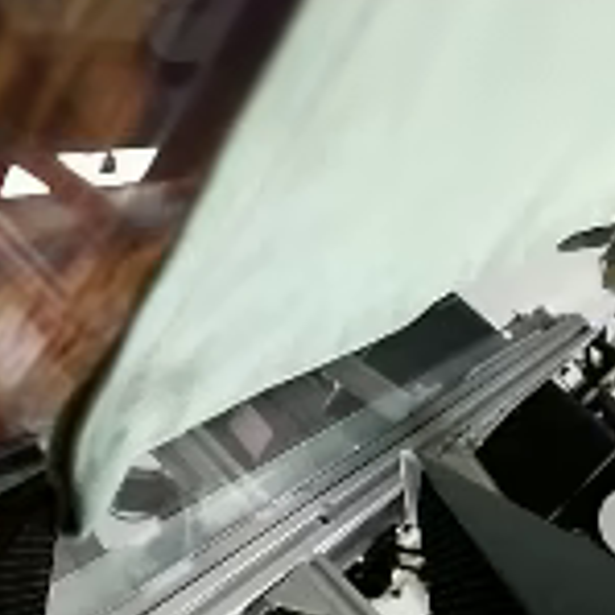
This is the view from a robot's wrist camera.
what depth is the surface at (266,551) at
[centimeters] roughly 44.4 cm
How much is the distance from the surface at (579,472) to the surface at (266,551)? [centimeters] roughly 33.9 cm
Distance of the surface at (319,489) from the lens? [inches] roughly 19.4 in
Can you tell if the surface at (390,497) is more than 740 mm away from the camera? no
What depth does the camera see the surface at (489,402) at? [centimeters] roughly 65.8 cm
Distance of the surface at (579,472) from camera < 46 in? yes
